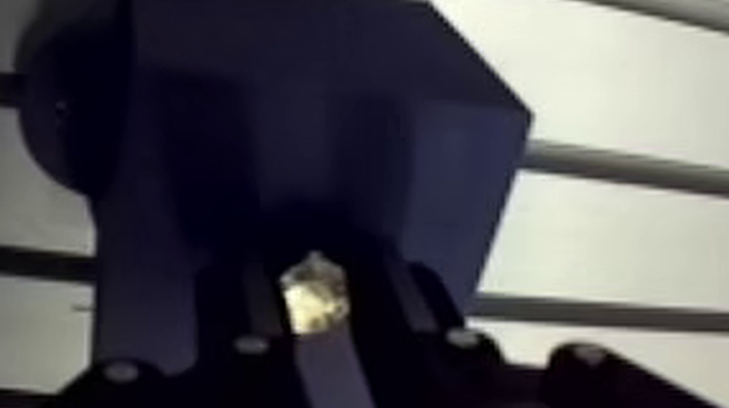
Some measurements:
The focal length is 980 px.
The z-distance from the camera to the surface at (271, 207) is 17.6 cm.
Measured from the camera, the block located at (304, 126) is 17.0 cm away.
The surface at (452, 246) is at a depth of 18.8 cm.
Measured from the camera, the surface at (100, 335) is 18.2 cm away.
